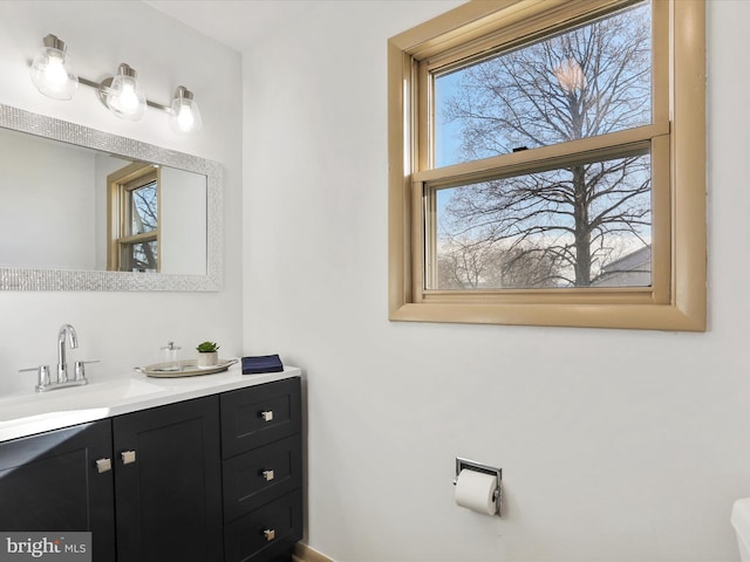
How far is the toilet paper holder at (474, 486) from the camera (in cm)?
145.4
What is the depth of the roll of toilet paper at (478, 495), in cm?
139.7
